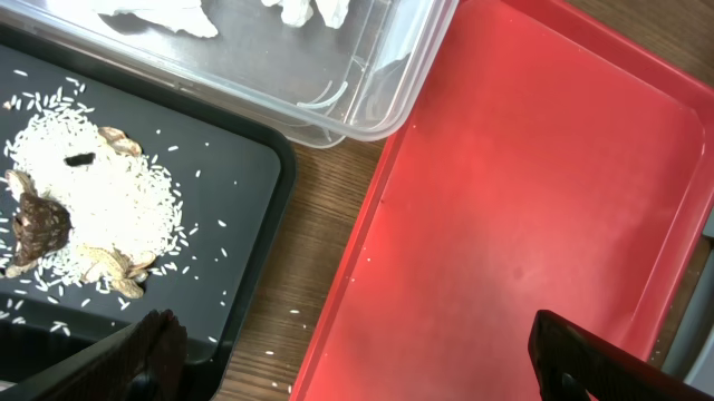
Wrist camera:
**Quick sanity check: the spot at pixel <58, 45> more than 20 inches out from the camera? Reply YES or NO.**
NO.

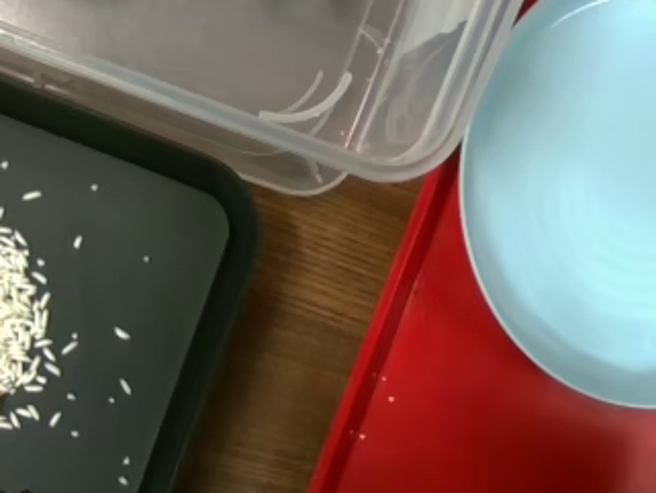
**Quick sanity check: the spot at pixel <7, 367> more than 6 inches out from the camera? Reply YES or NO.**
YES.

